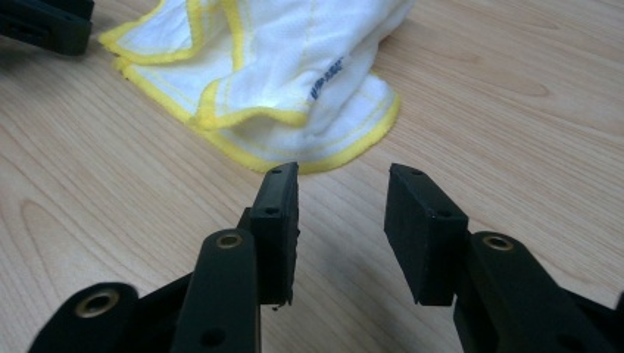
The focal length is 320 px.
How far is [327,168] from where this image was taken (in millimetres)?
152

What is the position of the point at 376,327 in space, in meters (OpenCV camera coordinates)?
(0.024, 0.055, 0.117)

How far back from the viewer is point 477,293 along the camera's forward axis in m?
0.066

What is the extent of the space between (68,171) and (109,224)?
41 millimetres

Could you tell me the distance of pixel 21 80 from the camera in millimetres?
188

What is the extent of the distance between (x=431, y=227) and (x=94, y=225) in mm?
140

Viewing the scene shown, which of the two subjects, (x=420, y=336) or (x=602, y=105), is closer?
(x=420, y=336)

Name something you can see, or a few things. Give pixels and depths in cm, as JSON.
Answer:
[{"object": "cloth", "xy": [281, 75], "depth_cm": 14.7}]

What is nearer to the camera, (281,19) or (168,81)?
(281,19)

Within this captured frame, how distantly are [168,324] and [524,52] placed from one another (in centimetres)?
23.2

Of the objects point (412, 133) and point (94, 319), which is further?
point (412, 133)

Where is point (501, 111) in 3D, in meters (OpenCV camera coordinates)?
(0.102, -0.036, 0.170)

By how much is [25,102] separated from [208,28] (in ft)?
0.365

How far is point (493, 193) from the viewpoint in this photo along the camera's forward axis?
0.145m

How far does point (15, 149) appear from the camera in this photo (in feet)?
0.530

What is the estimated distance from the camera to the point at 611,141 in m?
0.158

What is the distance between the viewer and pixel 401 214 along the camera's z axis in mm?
89

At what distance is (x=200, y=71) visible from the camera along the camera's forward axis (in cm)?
18.3
